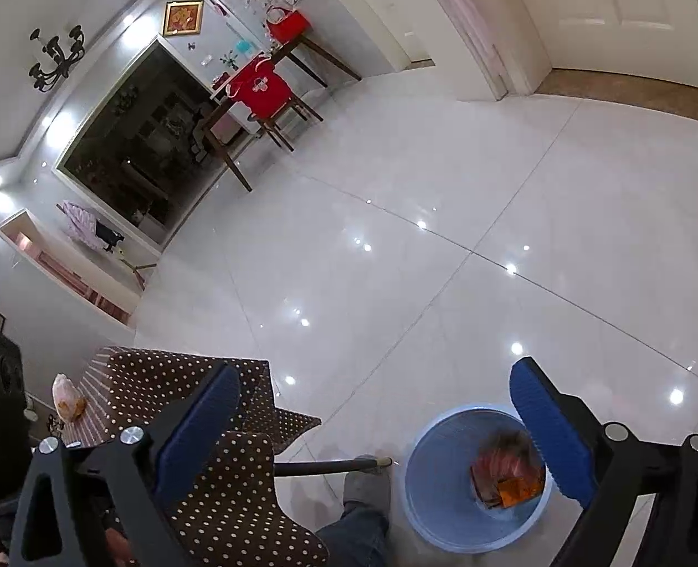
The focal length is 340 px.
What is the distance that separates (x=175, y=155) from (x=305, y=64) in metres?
2.528

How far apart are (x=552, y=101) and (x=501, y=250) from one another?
30.99 inches

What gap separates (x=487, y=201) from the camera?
3.503ft

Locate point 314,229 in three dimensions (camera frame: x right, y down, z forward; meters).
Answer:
(-0.174, -0.273, 1.721)

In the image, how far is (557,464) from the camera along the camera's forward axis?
0.081 metres

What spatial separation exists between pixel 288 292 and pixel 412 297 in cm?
68.8

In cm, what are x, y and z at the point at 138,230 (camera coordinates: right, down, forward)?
(-295.8, -70.0, 411.6)

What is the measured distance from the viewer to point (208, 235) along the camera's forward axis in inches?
120.43

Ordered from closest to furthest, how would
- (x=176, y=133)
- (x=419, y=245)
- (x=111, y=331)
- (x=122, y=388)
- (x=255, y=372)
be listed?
(x=122, y=388), (x=255, y=372), (x=419, y=245), (x=111, y=331), (x=176, y=133)

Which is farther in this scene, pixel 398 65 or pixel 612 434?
pixel 398 65

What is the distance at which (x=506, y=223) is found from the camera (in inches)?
38.18

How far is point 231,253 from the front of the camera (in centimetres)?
234.8

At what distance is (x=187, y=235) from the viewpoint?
12.150ft

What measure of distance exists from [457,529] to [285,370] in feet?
3.090

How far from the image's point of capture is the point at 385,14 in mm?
1891

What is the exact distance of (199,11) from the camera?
3064 millimetres

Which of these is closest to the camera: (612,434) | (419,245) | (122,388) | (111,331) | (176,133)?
(612,434)

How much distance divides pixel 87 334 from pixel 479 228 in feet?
11.815

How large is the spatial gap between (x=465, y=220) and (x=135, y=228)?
14.846 feet

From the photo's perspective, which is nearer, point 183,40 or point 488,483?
point 488,483

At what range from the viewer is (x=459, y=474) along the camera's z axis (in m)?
0.598

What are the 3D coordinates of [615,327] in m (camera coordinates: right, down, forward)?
(0.602, 0.109, 0.603)

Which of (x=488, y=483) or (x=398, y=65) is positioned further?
(x=398, y=65)
